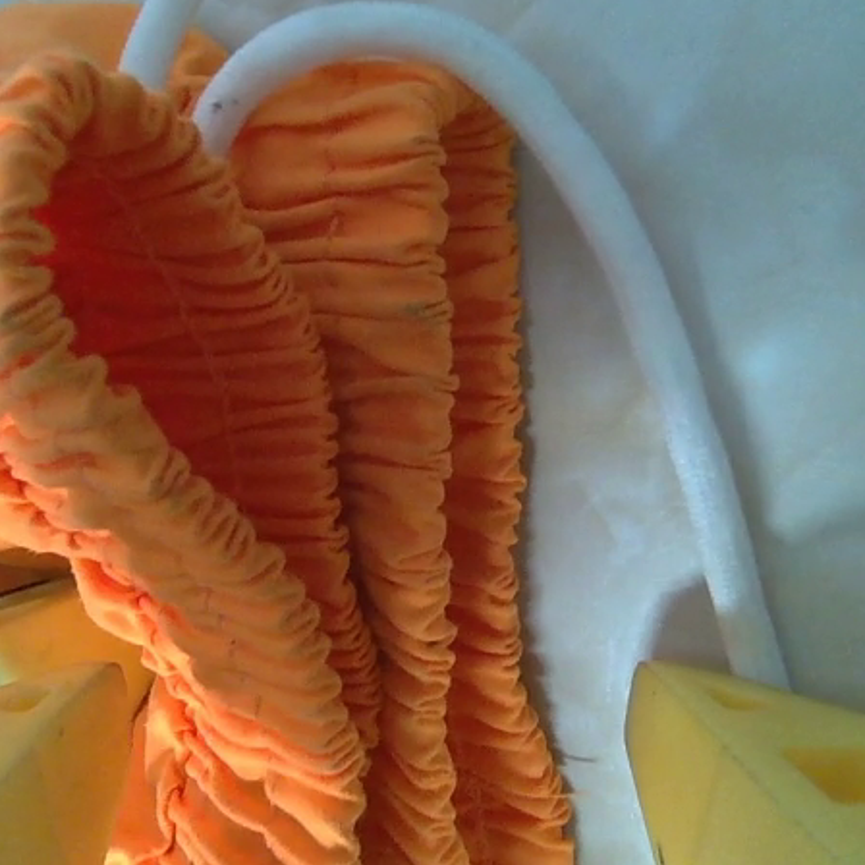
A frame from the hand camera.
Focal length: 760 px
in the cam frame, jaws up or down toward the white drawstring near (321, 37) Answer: up
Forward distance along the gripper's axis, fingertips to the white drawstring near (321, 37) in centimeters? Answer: 2.4 centimeters
